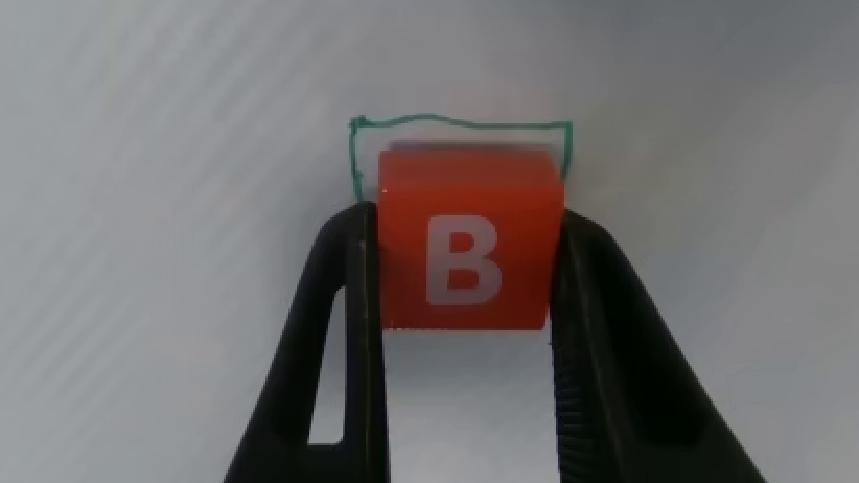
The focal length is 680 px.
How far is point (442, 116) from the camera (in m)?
0.120
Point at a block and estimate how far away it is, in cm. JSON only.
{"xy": [467, 199], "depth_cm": 11.0}
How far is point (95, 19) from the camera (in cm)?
11.1
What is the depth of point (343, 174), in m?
0.127
